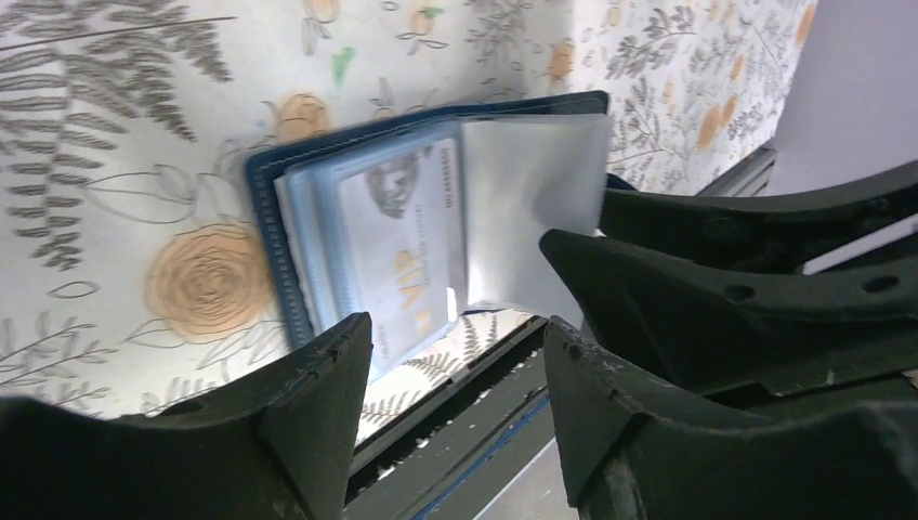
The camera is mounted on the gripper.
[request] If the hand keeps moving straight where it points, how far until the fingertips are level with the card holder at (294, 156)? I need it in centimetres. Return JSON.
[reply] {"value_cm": 4.1}
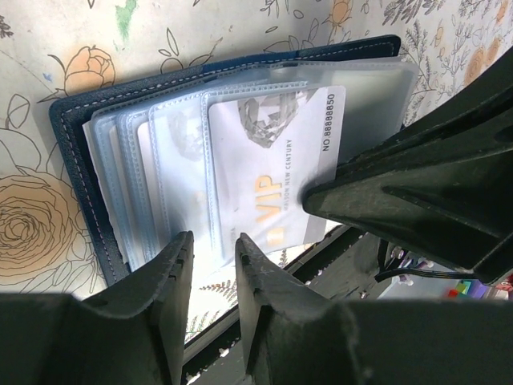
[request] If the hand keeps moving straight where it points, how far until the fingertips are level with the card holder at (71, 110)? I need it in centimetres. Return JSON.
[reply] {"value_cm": 0.9}
